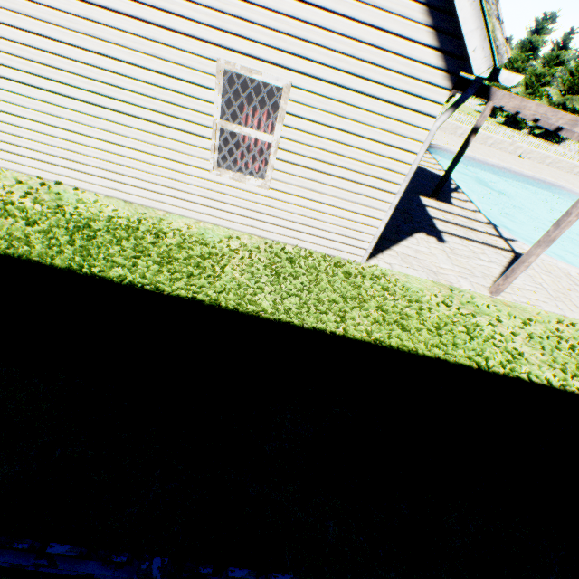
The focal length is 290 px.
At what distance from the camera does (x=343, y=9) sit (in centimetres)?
346

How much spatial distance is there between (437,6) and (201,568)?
544 centimetres

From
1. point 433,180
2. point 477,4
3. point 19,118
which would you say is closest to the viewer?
point 477,4

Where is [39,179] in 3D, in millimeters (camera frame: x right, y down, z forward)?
(-4513, -1983, 5223)

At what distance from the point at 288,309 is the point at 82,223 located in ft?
11.5

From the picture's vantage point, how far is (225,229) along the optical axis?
18.2ft

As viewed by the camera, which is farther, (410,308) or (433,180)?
(433,180)

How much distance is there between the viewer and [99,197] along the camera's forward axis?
5.28 m

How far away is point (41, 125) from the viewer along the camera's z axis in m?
4.62

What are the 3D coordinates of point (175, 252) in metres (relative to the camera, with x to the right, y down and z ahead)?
(-1.83, -0.58, 4.62)

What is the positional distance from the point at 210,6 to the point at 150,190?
111 inches

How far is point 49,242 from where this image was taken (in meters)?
4.01

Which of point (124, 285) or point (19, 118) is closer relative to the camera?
point (124, 285)

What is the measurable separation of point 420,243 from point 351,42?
4789mm

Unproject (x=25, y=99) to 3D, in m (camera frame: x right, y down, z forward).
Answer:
(-4.00, -2.89, 4.39)

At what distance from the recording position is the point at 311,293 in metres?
4.78

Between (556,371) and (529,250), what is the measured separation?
2.26 meters

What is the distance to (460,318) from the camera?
5.34m

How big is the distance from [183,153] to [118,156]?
3.71 ft

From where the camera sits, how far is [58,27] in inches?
149

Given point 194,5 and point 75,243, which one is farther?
point 75,243

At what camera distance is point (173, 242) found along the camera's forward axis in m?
4.77

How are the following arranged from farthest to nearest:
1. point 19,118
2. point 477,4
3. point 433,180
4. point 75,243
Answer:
point 433,180 > point 19,118 > point 75,243 > point 477,4
